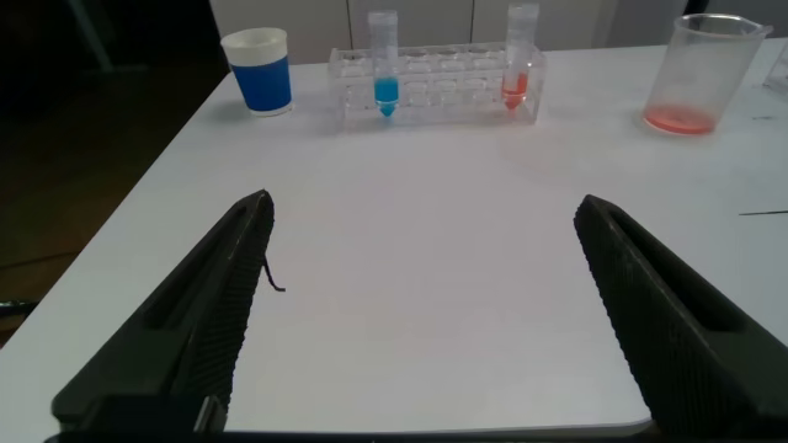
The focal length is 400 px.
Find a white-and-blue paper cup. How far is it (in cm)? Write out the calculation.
Pixel: (255, 47)
Endpoints: (252, 28), (259, 115)
Apparent size = √((259 - 252)² + (115 - 28)²) = 87 px
Physical size ≈ 10.7 cm
Depth = focal length × physical size / apparent size = 400 × 10.7 / 87 = 49.2 cm
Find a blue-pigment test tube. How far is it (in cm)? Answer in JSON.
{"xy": [382, 17], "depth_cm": 41.3}
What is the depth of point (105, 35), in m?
2.89
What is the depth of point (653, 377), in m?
0.08
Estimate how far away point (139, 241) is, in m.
0.34
